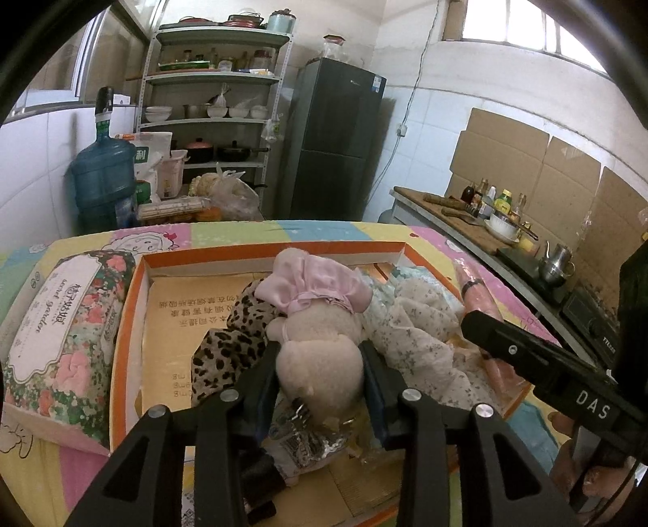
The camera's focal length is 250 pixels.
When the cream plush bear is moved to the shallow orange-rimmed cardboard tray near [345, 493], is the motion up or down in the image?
Down

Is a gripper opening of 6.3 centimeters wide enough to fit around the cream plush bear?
Yes

